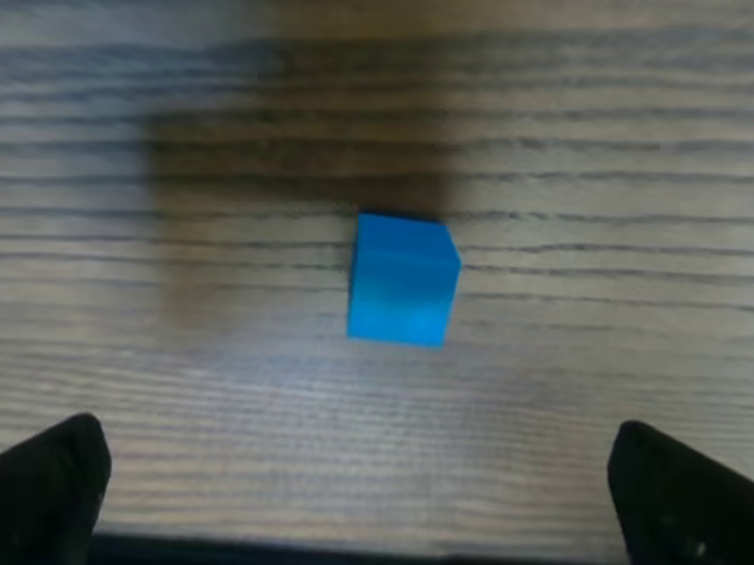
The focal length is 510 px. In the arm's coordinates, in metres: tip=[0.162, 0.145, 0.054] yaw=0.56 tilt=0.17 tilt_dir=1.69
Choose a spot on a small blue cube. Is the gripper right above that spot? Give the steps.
Small blue cube: at (402, 302)
Going straight down, the gripper lands at: (360, 324)
Offset right in the image ≈ 0.011 m
Offset up in the image ≈ 0.006 m
Image right, in the arm's axes = (cos(yaw), sin(yaw)) = (cos(0.56), sin(0.56)) = (0.847, 0.531)
Image up, in the arm's axes = (-sin(yaw), cos(yaw)) = (-0.531, 0.847)
Move = offset right × image right + offset up × image up = 0.011 × (0.847, 0.531) + 0.006 × (-0.531, 0.847) = (0.006, 0.011) m
Target = tip + move = (0.162, 0.145) + (0.006, 0.011) = (0.168, 0.156) m
Length of the move = √(0.006² + 0.011²) = 0.013 m
Lined up (within 0.02 m)? 0.013 < 0.02, so yes
